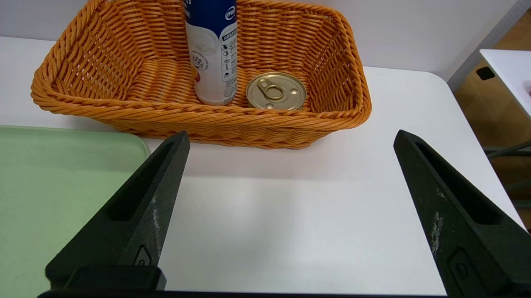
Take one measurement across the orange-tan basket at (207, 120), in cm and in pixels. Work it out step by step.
True size: about 29.9 cm
Opposite edges: (44, 59), (366, 81)
Size in pixels = sqrt((366 - 44)^2 + (81 - 59)^2) = 323 px
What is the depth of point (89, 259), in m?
0.062
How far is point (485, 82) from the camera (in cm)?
169.6
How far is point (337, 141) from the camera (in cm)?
34.5
